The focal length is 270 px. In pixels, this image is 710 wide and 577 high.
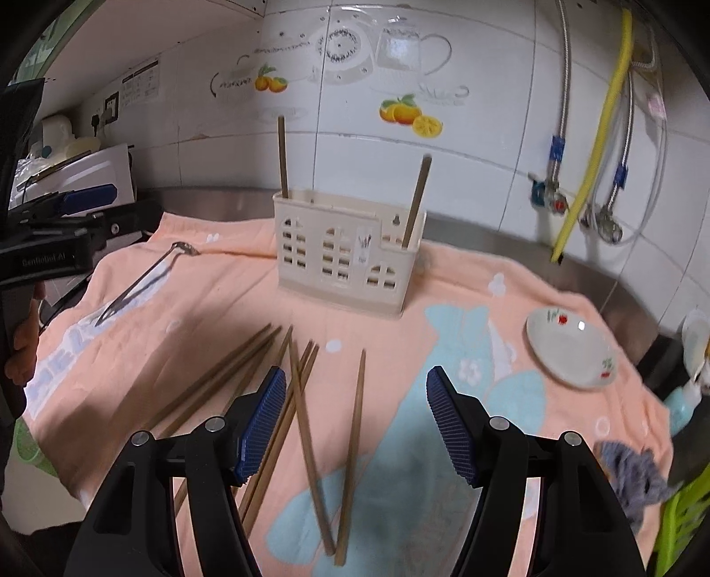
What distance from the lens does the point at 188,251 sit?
431 mm

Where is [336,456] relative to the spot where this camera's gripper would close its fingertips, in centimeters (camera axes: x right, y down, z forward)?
(-1.7, 10.2, 8.9)

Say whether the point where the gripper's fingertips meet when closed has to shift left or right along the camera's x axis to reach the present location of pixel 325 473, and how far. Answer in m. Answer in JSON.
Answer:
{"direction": "left", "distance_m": 0.026}

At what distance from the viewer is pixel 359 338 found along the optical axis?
0.342 m

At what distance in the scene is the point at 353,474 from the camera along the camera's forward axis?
0.672ft

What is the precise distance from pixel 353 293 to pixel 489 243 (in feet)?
0.794

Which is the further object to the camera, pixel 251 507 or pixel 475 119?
pixel 475 119

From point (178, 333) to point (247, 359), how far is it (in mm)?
112

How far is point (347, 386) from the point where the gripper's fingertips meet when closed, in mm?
163

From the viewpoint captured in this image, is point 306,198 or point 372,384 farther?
point 306,198

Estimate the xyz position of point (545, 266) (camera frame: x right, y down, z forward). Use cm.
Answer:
(33.9, -6.3, 39.6)

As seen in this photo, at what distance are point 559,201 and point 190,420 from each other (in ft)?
1.747

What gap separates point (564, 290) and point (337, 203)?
43.8 cm

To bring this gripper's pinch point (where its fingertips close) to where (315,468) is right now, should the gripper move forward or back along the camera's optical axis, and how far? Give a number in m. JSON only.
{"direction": "forward", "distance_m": 0.076}

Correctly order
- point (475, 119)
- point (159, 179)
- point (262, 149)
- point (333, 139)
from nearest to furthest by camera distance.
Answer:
1. point (475, 119)
2. point (333, 139)
3. point (262, 149)
4. point (159, 179)

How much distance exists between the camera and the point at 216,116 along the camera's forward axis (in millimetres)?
385

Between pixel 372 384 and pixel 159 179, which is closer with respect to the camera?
pixel 372 384

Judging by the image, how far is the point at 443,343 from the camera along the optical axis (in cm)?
35.0

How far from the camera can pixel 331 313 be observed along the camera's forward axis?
0.375 meters

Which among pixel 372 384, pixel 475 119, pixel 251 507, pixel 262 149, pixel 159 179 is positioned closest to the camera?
pixel 251 507

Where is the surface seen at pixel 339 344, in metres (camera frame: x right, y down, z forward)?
(-0.018, 0.051, 0.331)

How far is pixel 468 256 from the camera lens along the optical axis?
0.419m

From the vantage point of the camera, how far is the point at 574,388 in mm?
277

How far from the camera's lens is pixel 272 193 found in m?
0.439

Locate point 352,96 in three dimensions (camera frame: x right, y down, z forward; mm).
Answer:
(-3, -321, 339)

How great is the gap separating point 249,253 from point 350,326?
243mm

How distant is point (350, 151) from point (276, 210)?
0.170 m
